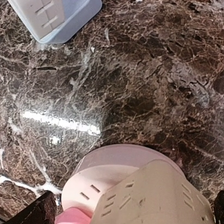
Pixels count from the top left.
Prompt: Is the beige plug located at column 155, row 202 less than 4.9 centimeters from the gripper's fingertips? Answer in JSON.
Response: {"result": true}

